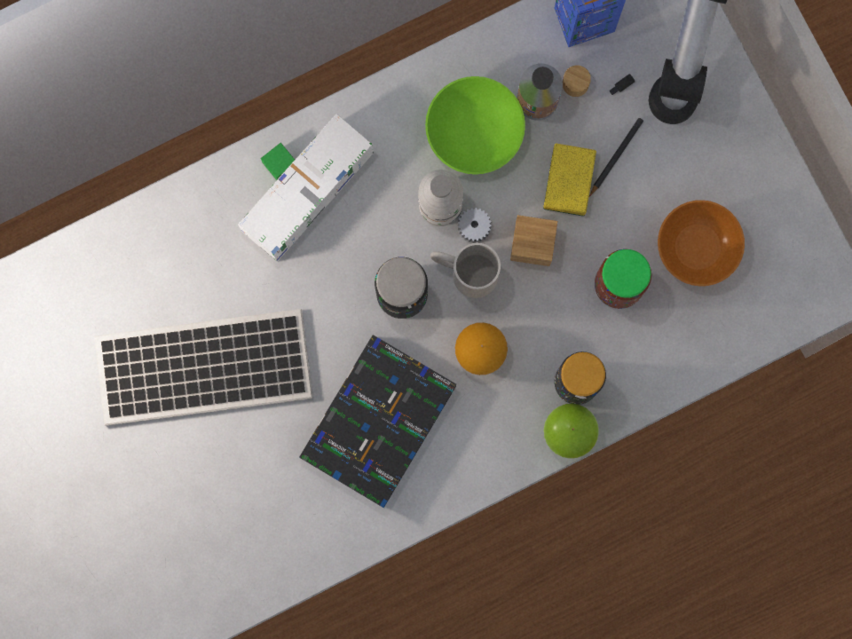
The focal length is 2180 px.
Please tell me the depth of point (x=587, y=450) as seen from the camera.

Around 307 centimetres.

What's the range from the camera to the block at (x=277, y=161)?

Looks like 314 centimetres.

Range to the jar at (x=401, y=287)?

Depth: 302 centimetres.

What distance is the pencil at (x=617, y=155) from the camera at?

It's roughly 317 centimetres from the lens.

camera to point (x=659, y=243) distance pls

312 centimetres, roughly.

